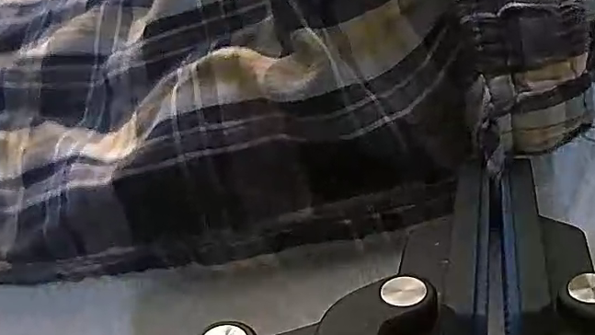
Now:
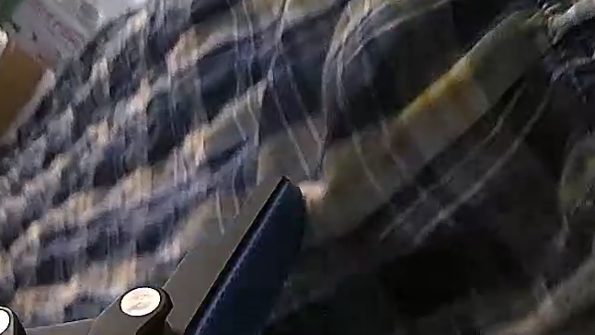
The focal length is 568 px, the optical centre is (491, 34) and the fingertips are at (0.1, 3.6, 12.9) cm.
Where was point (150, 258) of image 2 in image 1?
[9, 56]
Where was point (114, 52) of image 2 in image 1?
out of view
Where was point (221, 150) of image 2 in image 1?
out of view
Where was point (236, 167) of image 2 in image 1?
out of view
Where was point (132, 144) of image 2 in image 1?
out of view
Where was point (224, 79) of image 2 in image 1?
out of view
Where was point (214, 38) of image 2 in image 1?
out of view
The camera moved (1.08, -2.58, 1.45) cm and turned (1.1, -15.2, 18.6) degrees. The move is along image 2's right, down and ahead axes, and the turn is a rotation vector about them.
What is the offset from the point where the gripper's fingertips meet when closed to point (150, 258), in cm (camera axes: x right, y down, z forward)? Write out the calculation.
In image 1: (9, 56)
Lens distortion: too large to triangulate
Estimated depth: about 16.9 cm
Right of the camera: about -12.5 cm
Down from the camera: about 8.2 cm
Offset = (right, down, depth) - fingertips = (-12.5, 8.2, 16.9) - (0.1, 3.6, 12.9) = (-12.6, 4.6, 4.0) cm
If I closed now, would that point be between the fingertips? no
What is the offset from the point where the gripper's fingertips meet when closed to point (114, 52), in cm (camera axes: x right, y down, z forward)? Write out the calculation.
In image 1: out of view, so can't triangulate
Estimated depth: about 26.1 cm
Right of the camera: about -20.7 cm
Down from the camera: about 1.0 cm
Offset = (right, down, depth) - fingertips = (-20.7, 1.0, 26.1) - (0.1, 3.6, 12.9) = (-20.8, -2.6, 13.2) cm
If I closed now, would that point be between the fingertips? no
